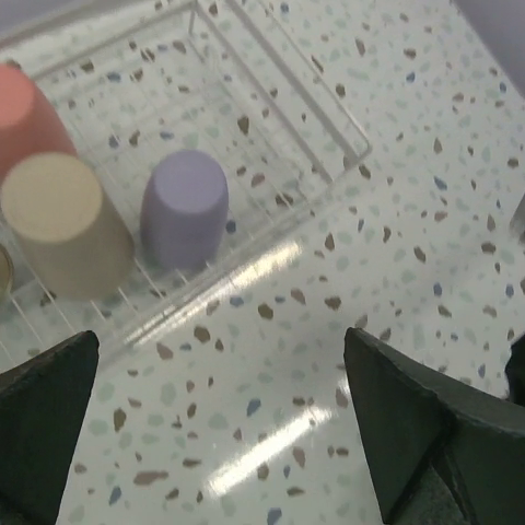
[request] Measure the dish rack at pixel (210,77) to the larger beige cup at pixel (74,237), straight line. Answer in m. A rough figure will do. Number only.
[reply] 0.33
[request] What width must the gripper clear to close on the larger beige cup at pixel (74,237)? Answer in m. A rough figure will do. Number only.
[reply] 0.07
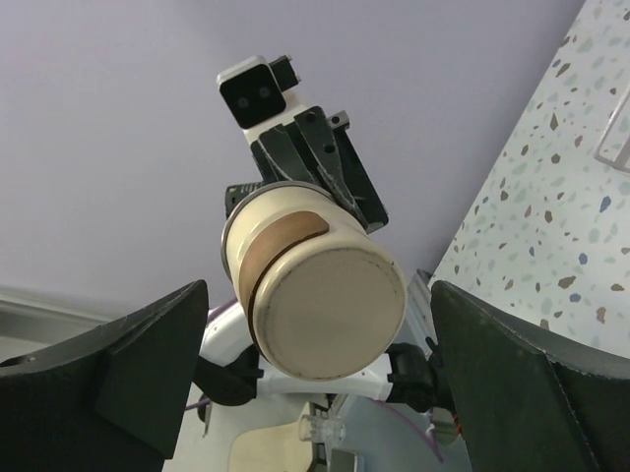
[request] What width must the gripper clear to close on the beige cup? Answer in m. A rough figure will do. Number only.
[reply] 0.06
